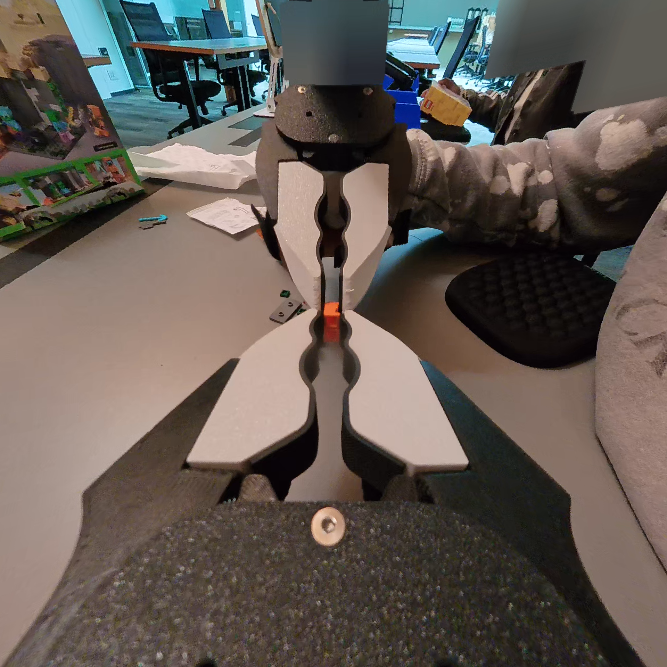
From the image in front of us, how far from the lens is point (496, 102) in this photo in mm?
785

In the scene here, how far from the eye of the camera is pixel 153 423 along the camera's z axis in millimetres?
189

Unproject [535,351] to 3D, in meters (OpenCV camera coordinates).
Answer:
(0.164, 0.014, 0.227)

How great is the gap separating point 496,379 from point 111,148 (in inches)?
21.67

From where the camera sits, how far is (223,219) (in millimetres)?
379

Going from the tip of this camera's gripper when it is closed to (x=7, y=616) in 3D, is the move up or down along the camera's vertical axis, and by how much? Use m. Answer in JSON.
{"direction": "down", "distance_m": 0.136}

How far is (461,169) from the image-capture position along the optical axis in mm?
266

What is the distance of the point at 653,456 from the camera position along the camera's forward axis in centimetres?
16.1

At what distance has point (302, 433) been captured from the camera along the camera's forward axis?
0.070 metres

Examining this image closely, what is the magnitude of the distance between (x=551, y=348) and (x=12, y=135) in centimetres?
58.5

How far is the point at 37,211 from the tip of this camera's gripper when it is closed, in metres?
0.435

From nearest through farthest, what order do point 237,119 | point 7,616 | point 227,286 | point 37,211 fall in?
point 7,616 → point 227,286 → point 37,211 → point 237,119

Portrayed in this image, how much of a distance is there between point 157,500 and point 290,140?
0.181 meters

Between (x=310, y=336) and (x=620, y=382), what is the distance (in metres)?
0.225

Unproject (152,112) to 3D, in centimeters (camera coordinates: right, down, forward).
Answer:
(-250.4, -306.1, 386.7)

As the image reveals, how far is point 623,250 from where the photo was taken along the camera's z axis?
402 mm

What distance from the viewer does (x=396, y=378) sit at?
0.087m

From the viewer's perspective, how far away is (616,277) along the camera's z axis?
34.8 cm

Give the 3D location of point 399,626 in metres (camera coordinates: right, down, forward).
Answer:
(0.009, 0.041, 0.039)

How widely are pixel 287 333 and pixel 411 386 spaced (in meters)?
0.050

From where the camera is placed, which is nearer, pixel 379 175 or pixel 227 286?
pixel 379 175

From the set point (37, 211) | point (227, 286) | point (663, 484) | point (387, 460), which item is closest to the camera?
point (387, 460)

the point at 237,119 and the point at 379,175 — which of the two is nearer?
the point at 379,175

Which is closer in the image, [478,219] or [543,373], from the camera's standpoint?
[543,373]

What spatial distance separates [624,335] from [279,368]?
258mm

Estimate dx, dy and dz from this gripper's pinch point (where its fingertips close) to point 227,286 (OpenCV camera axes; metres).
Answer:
(-0.109, -0.040, 0.147)

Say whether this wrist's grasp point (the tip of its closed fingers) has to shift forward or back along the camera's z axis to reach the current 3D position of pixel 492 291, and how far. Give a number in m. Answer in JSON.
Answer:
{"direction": "forward", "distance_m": 0.127}
